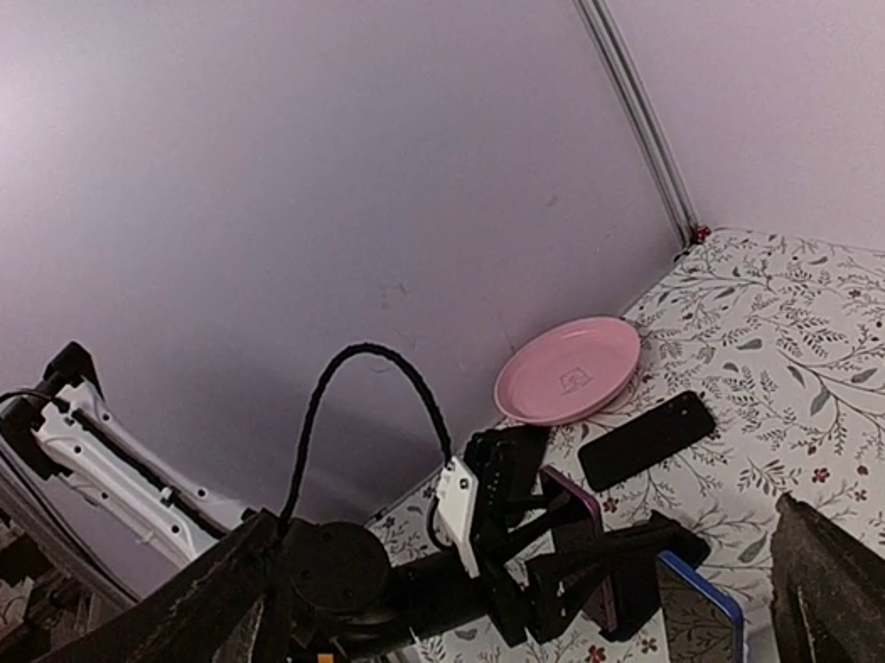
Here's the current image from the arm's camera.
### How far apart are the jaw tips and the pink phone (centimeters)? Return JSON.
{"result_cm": 31.1}

